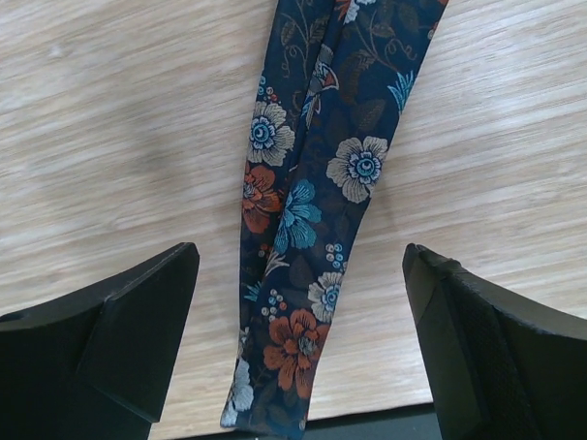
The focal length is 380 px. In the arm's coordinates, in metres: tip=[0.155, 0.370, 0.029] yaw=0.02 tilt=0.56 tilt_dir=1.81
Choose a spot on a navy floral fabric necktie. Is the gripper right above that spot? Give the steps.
Navy floral fabric necktie: at (349, 42)
Going straight down, the gripper lands at: (299, 256)
Gap right in the picture ≈ 0.017 m
Gap up in the picture ≈ 0.078 m
Picture right, in the arm's axes = (cos(yaw), sin(yaw)) = (cos(0.02), sin(0.02)) = (1.000, 0.020)
Picture up, in the arm's axes = (-sin(yaw), cos(yaw)) = (-0.020, 1.000)
Move = gap right * picture right + gap up * picture up = 0.017 * (1.000, 0.020) + 0.078 * (-0.020, 1.000) = (0.015, 0.078) m
Goal = tip + move = (0.155, 0.370) + (0.015, 0.078) = (0.170, 0.448) m
Distance to move = sqrt(0.015^2 + 0.078^2) = 0.079 m
Lined up (within 0.02 m)? 0.079 >= 0.02, so no
